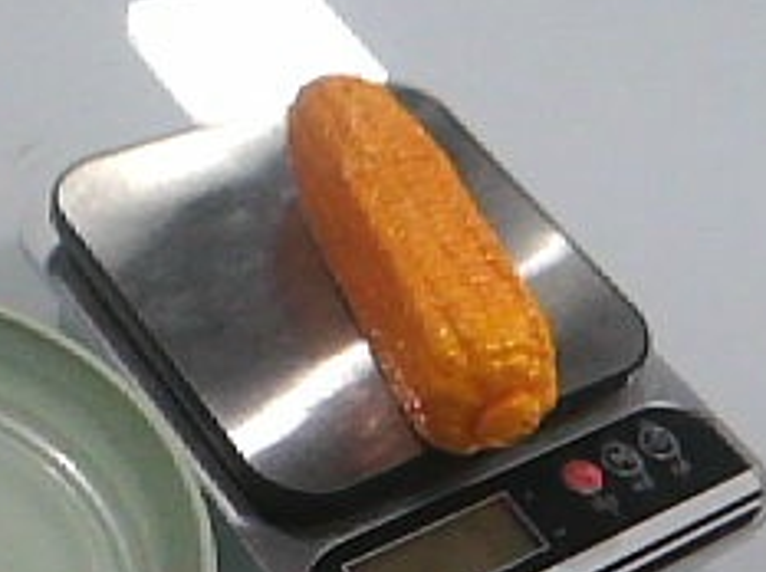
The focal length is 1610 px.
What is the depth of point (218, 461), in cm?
42.2
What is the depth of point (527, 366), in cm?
40.4
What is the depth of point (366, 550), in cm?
41.8
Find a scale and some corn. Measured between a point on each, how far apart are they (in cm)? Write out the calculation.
Scale: at (425, 563), depth ≈ 41.9 cm
Corn: at (455, 323), depth ≈ 40.5 cm
Difference in the image plane ≈ 6.2 cm
Depth difference = 41.9 - 40.5 = 1.4 cm
Distance = sqrt(difference in the image plane^2 + depth difference^2) = sqrt(6.2^2 + 1.4^2) = 6.4 cm
